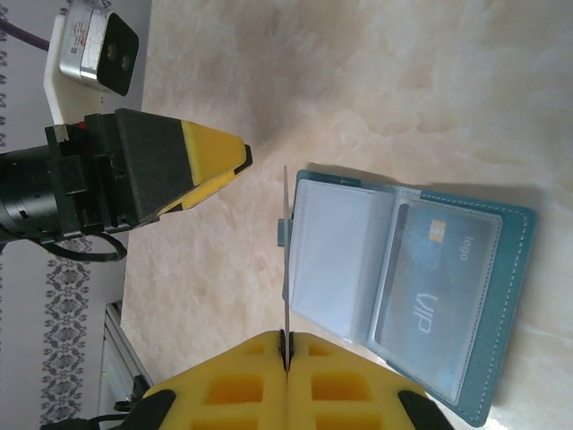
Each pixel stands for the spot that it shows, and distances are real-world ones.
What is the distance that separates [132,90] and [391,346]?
610mm

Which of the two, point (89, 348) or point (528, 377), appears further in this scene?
point (89, 348)

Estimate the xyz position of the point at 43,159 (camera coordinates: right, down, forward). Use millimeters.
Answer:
(-142, -34, 204)

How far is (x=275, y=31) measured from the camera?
30.0 cm

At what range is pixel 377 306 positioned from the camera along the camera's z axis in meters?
0.213

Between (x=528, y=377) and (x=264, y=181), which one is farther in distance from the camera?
(x=264, y=181)

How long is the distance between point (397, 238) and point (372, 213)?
21mm

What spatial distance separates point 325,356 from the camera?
7.6 centimetres

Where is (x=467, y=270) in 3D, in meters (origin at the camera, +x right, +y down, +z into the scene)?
(0.086, 0.024, 0.165)

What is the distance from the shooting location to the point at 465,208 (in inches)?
6.69

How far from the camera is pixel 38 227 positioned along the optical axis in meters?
0.213

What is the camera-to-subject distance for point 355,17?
0.234 m

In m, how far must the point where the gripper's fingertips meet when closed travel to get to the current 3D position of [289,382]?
0.028

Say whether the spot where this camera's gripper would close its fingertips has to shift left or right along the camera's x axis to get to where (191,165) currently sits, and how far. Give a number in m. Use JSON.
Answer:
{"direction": "left", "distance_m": 0.051}

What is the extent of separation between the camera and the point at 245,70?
333 mm

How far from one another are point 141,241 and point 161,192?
0.402 metres

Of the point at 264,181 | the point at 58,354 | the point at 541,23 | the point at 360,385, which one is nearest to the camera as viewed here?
the point at 360,385

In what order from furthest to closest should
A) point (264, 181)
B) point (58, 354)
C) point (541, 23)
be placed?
1. point (58, 354)
2. point (264, 181)
3. point (541, 23)

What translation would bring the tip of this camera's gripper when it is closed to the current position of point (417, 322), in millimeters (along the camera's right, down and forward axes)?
(69, 20, 94)

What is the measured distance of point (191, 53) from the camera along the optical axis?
42.2cm

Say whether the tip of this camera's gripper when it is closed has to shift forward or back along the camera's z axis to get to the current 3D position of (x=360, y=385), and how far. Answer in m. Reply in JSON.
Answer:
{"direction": "back", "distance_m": 0.025}

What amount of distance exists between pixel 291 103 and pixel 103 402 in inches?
29.55

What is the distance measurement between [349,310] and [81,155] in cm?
17.6

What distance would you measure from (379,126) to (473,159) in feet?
0.206

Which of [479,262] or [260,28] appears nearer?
[479,262]

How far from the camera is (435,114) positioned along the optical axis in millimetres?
192

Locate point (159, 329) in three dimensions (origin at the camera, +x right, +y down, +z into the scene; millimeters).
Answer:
(-179, 155, 494)
